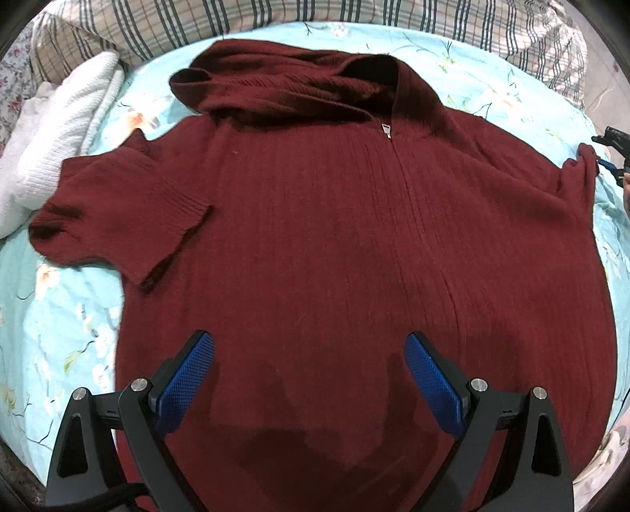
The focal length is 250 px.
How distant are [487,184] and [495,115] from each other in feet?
0.63

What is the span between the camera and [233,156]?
196 millimetres

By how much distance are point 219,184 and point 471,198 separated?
217 mm

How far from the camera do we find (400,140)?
0.22 metres

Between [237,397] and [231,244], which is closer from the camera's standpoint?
[237,397]

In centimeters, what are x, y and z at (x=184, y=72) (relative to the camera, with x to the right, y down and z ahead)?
(-16.0, -23.2, 21.3)

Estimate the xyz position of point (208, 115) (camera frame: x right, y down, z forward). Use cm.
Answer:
(-11.3, -15.2, 21.6)

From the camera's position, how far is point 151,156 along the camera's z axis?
0.634 ft

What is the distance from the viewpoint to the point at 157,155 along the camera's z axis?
19.9 centimetres

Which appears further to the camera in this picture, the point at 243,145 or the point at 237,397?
the point at 243,145

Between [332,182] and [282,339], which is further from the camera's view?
[332,182]

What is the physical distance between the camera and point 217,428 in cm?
10.7

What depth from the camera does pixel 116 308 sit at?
0.14 meters

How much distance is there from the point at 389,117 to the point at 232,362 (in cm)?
27.3

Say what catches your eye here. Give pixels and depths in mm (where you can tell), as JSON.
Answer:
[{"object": "light blue flowered sheet", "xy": [54, 334]}, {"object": "white towel", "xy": [54, 142]}, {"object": "checked blanket", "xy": [273, 14]}, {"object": "dark red knitted sweater", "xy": [333, 242], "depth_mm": 160}]

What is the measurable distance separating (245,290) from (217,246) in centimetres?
3.9

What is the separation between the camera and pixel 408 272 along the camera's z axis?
0.486ft

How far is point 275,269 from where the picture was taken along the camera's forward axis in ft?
0.50
